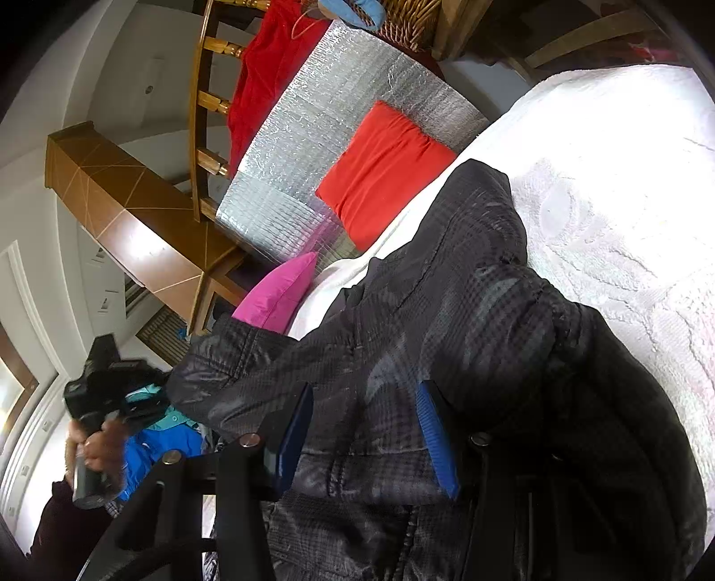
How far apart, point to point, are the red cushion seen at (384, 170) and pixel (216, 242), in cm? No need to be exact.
That's roughly 86 cm.

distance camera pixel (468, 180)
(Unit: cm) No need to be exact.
That's 16 cm.

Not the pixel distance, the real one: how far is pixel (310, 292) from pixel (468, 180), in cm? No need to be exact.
It's about 57 cm.

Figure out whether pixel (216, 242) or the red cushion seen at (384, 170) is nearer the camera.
The red cushion seen at (384, 170) sits closer.

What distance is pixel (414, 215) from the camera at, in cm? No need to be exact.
It's 48 cm away.

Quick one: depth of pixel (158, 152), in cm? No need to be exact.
Around 198 cm.

